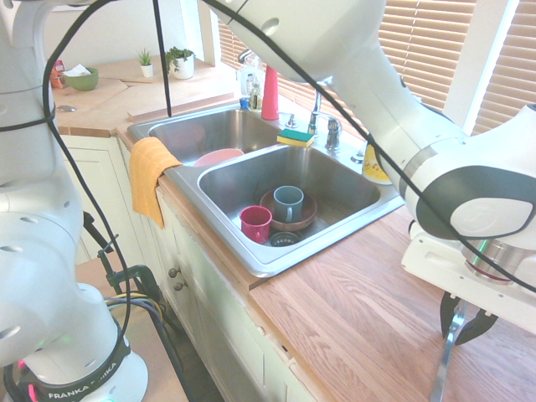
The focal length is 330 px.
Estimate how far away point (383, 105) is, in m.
0.36
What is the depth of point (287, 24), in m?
0.21
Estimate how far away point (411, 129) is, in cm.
36.5
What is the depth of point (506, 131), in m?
0.30
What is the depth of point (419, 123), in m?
0.36
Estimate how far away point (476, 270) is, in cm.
38.9
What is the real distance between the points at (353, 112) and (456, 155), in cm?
12.1
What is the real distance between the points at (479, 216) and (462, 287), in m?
0.17
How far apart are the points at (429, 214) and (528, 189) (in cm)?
8.0
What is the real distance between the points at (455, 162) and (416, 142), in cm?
5.9
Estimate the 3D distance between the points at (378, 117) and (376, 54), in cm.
7.3
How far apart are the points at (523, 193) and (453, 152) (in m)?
0.06
